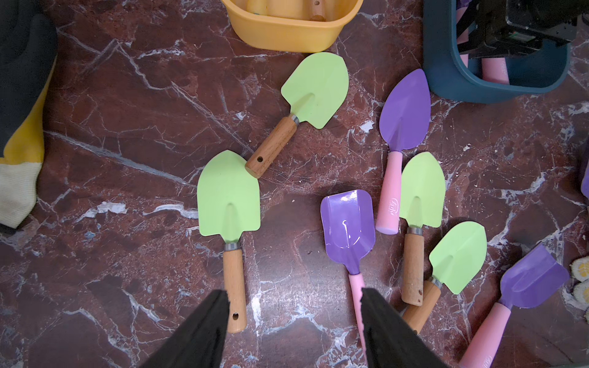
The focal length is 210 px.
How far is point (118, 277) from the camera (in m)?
0.24
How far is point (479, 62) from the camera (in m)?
0.31
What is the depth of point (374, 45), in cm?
29.6
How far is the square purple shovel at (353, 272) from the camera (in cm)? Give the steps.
Physical span ≈ 18.6 cm
Edge pixels: (344, 192), (361, 342)
Span in pixels = sqrt((361 - 344)^2 + (342 - 192)^2) = 151 px
Distance = focal length * physical span / span in pixels = 210 * 18.6 / 151 = 25.9 cm
